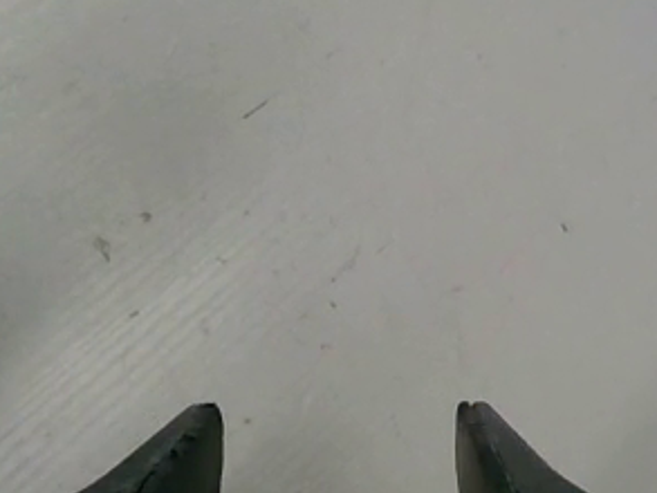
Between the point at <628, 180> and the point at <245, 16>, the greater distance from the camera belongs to the point at <628, 180>.
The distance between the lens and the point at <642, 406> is 0.370 m.
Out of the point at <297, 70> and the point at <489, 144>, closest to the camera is the point at <297, 70>.
